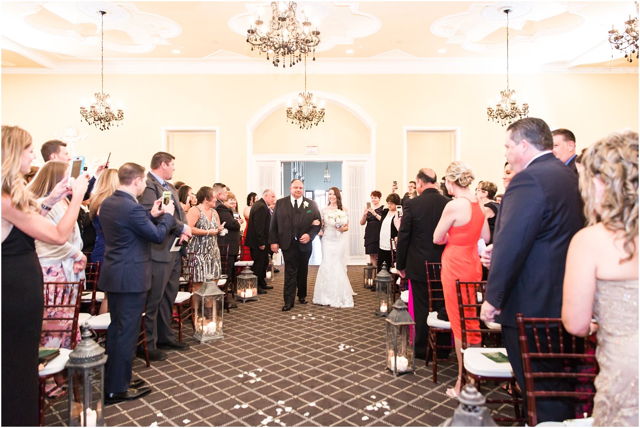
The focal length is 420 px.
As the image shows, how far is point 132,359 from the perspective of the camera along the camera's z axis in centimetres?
319

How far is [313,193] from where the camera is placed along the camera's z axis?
20938 mm

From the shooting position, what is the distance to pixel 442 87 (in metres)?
10.4

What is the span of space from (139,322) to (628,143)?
325 centimetres

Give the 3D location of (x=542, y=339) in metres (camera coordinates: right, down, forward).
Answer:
(1.17, 0.65, 2.22)

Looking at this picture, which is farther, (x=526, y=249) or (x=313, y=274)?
(x=313, y=274)

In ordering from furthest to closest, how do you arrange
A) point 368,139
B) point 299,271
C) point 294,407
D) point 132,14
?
point 368,139 → point 132,14 → point 299,271 → point 294,407

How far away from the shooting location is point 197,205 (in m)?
5.61

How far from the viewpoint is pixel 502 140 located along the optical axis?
10461mm

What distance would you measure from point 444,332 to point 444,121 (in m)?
7.50

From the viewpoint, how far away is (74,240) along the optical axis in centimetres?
354

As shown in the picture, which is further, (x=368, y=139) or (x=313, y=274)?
(x=368, y=139)

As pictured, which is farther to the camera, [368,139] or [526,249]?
[368,139]

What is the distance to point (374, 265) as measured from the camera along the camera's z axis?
8586 mm

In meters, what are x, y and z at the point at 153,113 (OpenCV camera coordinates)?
(-4.06, -2.45, 10.36)

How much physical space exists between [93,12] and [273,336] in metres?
6.92

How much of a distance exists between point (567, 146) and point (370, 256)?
5.26 metres

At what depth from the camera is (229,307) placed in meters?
6.28

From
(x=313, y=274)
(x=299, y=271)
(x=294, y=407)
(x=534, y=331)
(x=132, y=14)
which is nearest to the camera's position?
(x=534, y=331)

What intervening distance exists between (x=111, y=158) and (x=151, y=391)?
839cm

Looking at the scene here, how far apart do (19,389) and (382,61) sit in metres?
9.96

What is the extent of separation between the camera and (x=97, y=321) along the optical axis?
11.4 feet

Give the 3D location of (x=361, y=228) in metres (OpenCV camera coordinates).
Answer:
(1.11, 0.38, 11.49)
